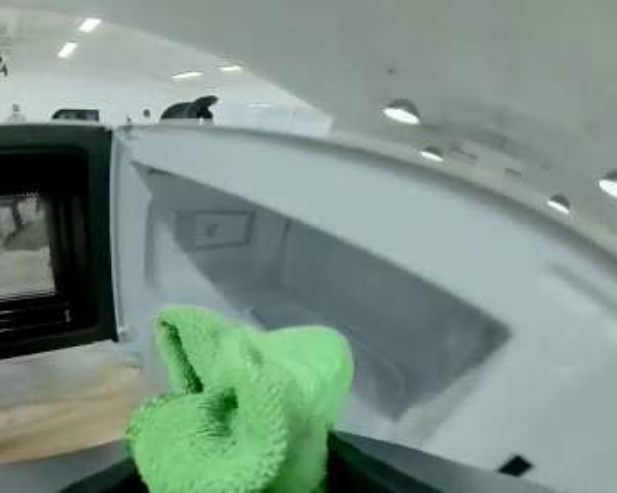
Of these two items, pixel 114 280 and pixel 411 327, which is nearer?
pixel 114 280

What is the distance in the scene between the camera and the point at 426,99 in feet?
13.541

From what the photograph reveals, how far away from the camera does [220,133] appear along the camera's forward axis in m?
0.143

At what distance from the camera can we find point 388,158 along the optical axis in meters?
0.096

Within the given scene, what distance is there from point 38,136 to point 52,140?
12 mm

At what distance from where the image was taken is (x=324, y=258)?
404mm

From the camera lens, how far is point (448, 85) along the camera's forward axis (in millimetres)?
3641

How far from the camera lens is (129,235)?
0.742 ft

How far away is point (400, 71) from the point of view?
3803mm

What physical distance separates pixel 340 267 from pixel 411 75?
177.59 inches

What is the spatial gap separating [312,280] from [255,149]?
304 mm

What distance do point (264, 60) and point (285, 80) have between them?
0.421 meters

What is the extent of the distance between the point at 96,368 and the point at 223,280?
20.9 centimetres

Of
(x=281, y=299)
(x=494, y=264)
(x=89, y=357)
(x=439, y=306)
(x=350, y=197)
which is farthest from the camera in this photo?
(x=281, y=299)

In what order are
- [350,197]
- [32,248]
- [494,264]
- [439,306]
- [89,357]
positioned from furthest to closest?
[439,306]
[89,357]
[32,248]
[350,197]
[494,264]

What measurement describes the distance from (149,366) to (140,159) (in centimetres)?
21.9

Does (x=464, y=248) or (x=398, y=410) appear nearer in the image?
(x=464, y=248)

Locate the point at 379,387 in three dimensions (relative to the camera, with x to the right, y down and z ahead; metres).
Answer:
(0.089, 0.162, 0.287)

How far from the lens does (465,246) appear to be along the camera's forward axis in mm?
84

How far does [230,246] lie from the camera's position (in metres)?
0.376

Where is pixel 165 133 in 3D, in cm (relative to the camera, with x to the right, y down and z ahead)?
(-9.9, -8.7, 17.5)

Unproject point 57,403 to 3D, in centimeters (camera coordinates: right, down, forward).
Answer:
(-24.3, 14.5, 15.9)

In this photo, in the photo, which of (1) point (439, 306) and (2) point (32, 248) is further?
(1) point (439, 306)
